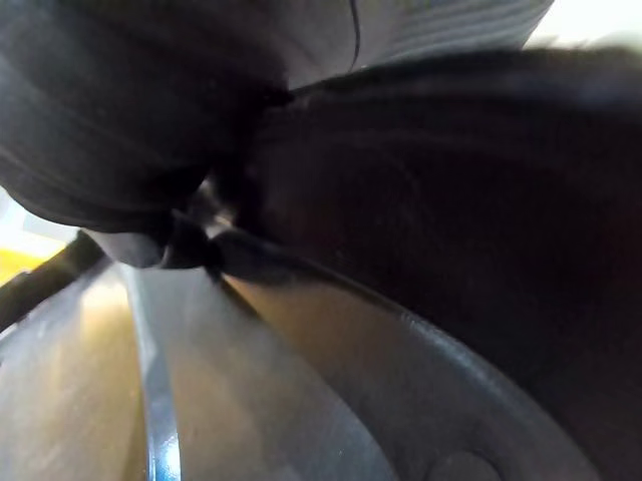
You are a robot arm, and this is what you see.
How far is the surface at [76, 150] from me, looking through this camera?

0.047 m

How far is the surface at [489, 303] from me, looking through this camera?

0.058 m

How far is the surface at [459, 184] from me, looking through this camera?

0.064 m

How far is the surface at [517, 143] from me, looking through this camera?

0.062 m

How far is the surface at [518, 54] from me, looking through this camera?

0.062 m

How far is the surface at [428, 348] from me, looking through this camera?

0.058 m

